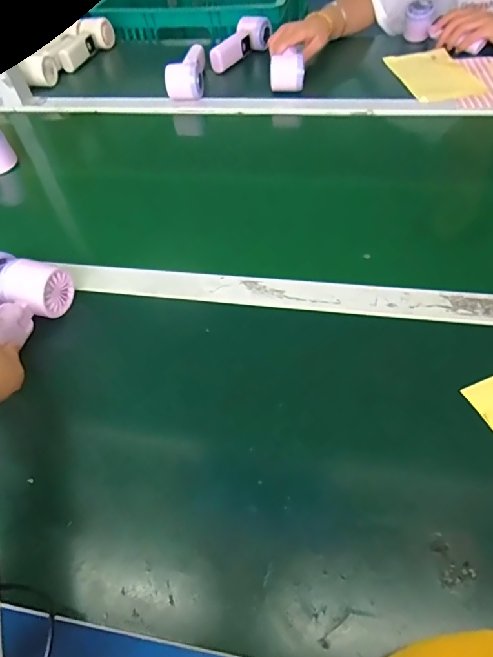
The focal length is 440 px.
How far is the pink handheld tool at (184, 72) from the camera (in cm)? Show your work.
Edge pixels: (195, 43), (195, 100)
Physical size across the line of sight ≈ 10.3 cm
Size in the image = 100 - 43 = 57 px
Distance from the camera = focal length * physical size / size in the image = 440 * 10.3 / 57 = 79.5 cm
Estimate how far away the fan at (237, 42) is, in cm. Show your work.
Edge pixels: (209, 57), (271, 24)
Physical size across the line of sight ≈ 14.2 cm
Size in the image = sqrt((271 - 209)^2 + (57 - 24)^2) = 70 px
Distance from the camera = focal length * physical size / size in the image = 440 * 14.2 / 70 = 89.3 cm
